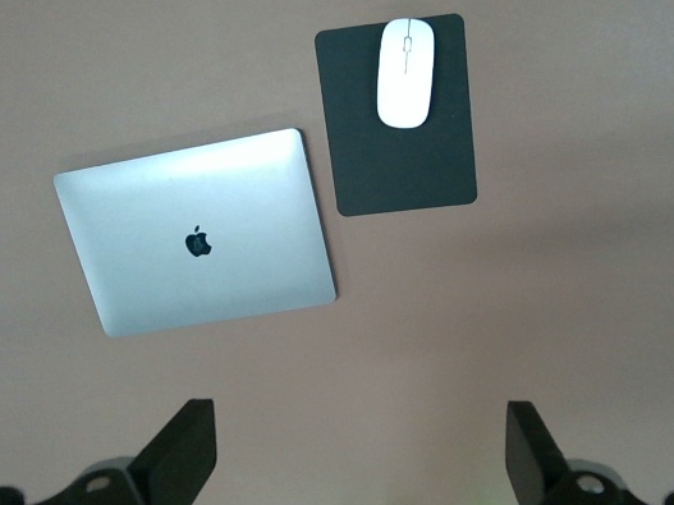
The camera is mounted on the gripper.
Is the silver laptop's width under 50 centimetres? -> Yes
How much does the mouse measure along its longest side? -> 11.3 centimetres
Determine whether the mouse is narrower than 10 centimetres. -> Yes
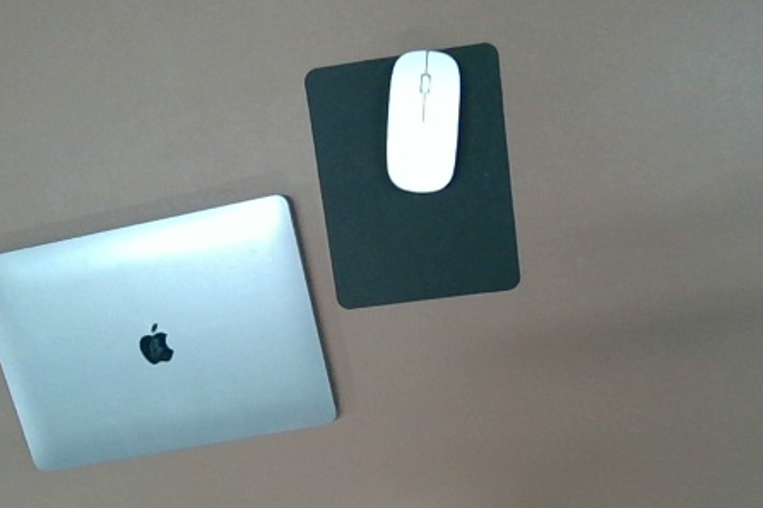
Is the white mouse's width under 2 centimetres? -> No
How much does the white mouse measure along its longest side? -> 11.3 centimetres
